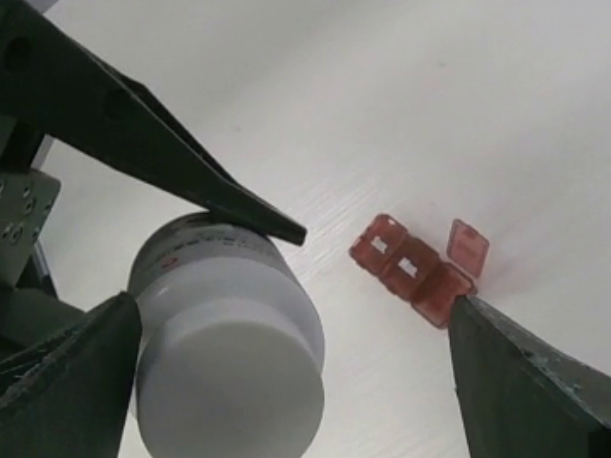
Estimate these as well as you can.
the white pill bottle lateral side:
left
